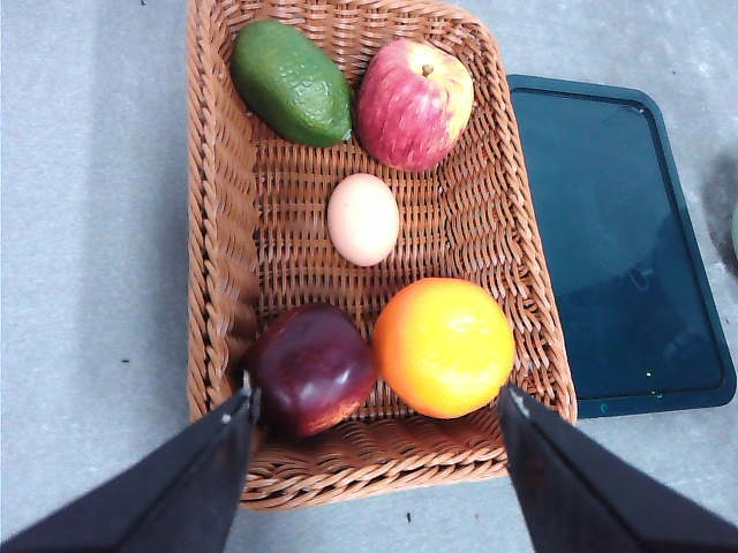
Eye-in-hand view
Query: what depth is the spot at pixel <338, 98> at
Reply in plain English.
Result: The spot at pixel <338, 98> is at a depth of 31.6 centimeters.
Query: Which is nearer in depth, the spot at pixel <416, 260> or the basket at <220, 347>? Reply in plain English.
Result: Of the spot at pixel <416, 260> and the basket at <220, 347>, the lower depth value goes to the basket at <220, 347>.
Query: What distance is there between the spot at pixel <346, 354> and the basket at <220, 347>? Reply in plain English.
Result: The vector from the spot at pixel <346, 354> to the basket at <220, 347> has a length of 5.9 centimeters.
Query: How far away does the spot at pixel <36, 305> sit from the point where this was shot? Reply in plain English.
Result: The distance between the lens and the spot at pixel <36, 305> is 28.6 centimeters.
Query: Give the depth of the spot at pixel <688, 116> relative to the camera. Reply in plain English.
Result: Seen from the camera, the spot at pixel <688, 116> lies at a depth of 48.4 centimeters.
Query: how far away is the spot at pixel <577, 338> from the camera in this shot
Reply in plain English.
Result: The range from the camera to the spot at pixel <577, 338> is 37.3 centimeters.
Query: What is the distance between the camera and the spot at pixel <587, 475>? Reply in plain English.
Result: From the viewpoint of this photo, the spot at pixel <587, 475> is 8.5 centimeters away.
